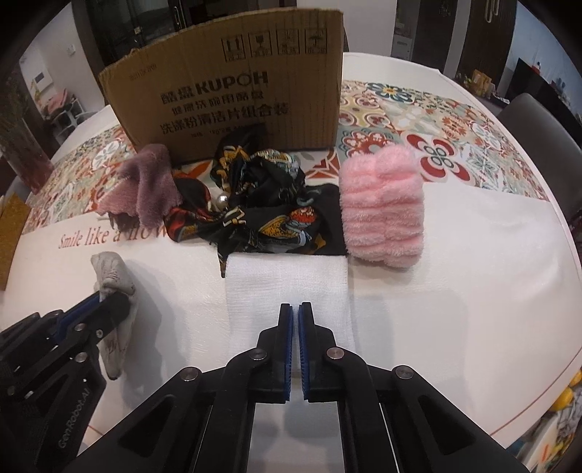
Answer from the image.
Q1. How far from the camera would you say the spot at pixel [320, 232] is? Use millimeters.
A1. The spot at pixel [320, 232] sits about 157 millimeters away.

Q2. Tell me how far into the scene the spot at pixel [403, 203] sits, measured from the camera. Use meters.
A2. 0.121 meters, roughly.

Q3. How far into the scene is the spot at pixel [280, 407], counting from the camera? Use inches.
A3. Around 4.9 inches.

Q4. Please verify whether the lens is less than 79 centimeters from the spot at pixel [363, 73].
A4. Yes

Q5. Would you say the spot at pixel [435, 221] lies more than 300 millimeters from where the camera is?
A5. No

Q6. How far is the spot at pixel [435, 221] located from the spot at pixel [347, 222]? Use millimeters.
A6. Best guess: 111 millimeters.

